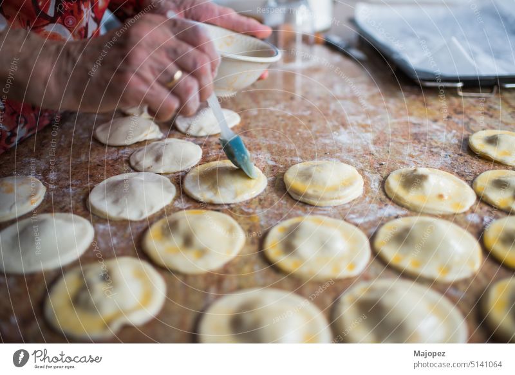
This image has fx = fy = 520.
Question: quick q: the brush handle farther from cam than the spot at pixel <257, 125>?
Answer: No

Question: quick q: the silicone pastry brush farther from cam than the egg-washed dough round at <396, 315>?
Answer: Yes

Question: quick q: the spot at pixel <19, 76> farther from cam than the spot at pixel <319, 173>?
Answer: No

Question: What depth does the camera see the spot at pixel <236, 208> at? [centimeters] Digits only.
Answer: 47.8

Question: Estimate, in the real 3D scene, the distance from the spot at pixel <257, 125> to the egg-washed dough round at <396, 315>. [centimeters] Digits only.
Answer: 29.8

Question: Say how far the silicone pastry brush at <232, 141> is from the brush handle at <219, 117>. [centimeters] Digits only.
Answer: 2.8

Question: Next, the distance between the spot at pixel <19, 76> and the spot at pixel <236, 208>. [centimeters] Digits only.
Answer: 21.6

